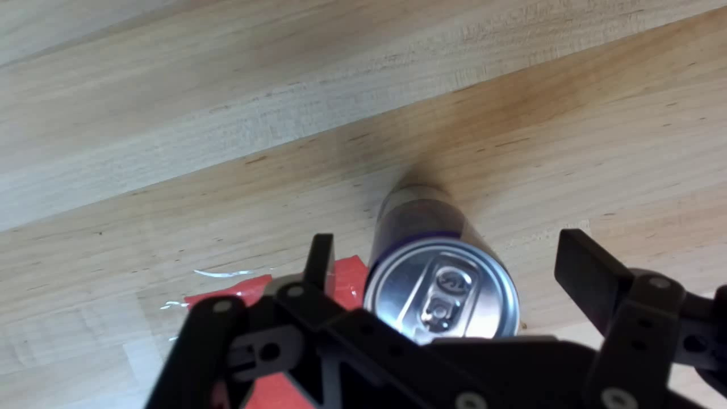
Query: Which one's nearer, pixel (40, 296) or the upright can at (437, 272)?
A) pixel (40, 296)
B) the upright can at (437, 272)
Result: B
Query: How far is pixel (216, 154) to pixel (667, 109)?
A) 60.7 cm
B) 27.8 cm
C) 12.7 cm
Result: B
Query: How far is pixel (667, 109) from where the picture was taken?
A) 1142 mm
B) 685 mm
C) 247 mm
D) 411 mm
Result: C
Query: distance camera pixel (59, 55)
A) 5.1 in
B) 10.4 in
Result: B
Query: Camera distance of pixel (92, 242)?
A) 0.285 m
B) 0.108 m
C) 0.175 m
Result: A
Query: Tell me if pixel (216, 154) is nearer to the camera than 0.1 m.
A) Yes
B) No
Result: B
